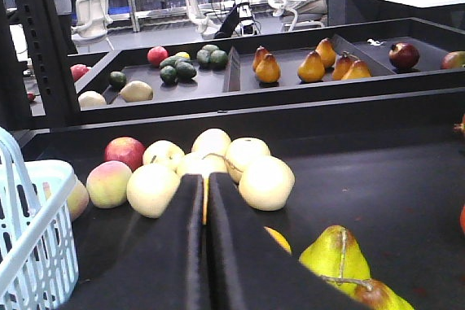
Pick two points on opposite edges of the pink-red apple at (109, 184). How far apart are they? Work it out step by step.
Physical size: about 7.7 cm
Opposite edges: (109, 161), (109, 207)
Apparent size = 207 - 161 = 46 px
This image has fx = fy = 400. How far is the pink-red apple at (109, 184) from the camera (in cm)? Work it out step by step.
Depth = focal length * physical size / apparent size = 400 * 7.7 / 46 = 67.0 cm
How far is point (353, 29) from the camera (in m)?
1.560
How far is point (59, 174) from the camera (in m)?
0.495
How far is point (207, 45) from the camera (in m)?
1.592
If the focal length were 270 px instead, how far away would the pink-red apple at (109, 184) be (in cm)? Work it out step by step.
Depth = focal length * physical size / apparent size = 270 * 7.7 / 46 = 45.2 cm
